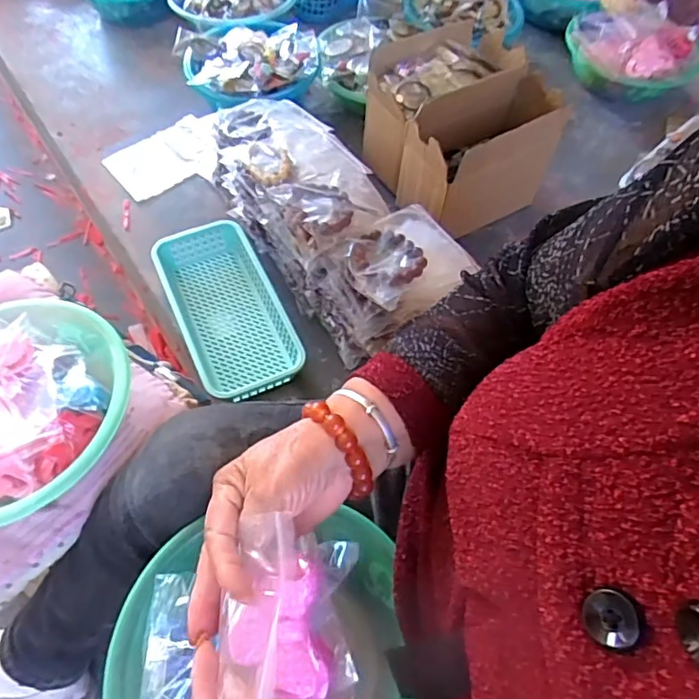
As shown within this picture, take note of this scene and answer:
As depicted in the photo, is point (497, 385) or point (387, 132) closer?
point (497, 385)

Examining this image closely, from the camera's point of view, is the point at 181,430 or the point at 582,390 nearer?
the point at 582,390

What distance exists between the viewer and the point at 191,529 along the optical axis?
0.454 m

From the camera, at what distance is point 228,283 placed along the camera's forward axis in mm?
794

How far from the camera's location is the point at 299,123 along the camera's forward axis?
2.659 ft

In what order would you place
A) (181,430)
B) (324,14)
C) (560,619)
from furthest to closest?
(324,14)
(181,430)
(560,619)

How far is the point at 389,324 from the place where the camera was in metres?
0.663

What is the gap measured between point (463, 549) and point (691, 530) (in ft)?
0.379

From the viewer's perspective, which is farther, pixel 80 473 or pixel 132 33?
pixel 132 33

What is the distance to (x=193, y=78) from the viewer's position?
0.901 metres

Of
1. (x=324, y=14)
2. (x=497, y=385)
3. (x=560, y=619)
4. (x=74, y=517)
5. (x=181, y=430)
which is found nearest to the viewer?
(x=560, y=619)

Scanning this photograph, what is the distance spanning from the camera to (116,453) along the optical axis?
56.3cm

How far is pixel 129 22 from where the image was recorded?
3.635 ft

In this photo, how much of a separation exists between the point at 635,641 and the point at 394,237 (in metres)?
0.528

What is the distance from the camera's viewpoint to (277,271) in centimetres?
78.9

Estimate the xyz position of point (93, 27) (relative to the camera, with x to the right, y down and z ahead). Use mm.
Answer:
(-534, -671, 1129)

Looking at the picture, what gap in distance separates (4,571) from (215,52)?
2.721 ft

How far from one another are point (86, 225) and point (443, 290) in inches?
30.46

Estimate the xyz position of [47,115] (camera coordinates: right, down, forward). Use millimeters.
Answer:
(-535, -414, 960)

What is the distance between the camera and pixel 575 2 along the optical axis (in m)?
1.096

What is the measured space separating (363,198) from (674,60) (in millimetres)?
687

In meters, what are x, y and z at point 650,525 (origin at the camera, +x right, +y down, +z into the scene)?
(0.121, 0.071, 0.222)

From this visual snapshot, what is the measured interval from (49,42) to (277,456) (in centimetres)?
114.4
